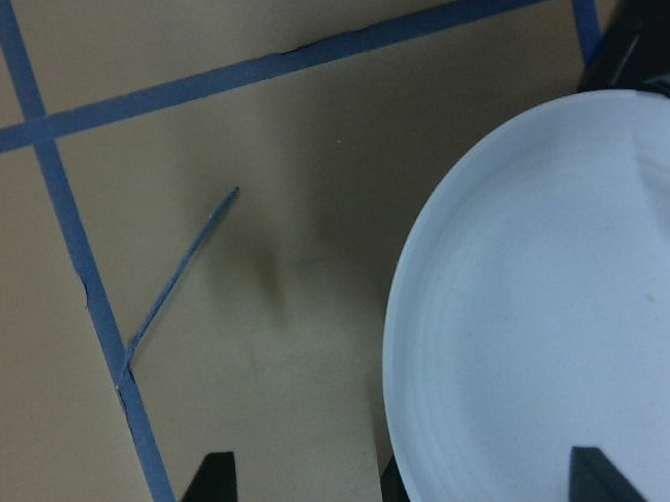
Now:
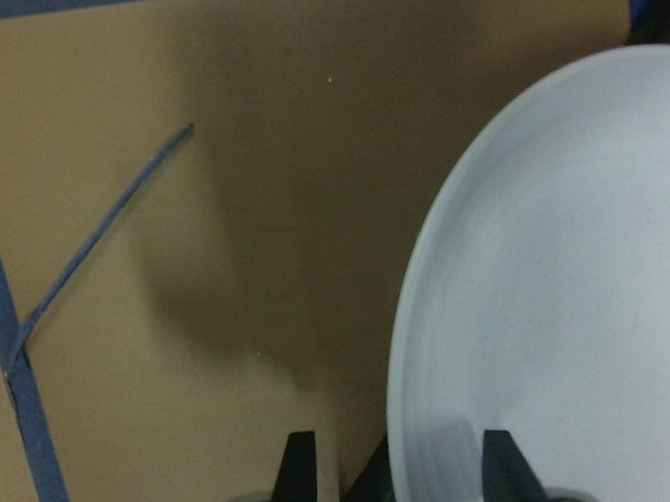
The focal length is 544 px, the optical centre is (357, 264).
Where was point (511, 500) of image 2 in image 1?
on the gripper
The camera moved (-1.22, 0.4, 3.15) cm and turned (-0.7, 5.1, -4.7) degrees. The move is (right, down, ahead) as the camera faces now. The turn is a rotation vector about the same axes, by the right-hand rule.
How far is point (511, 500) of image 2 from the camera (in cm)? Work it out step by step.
Same point in image 1: it moves with the camera, so can't triangulate
Depth ≈ 12.5 cm
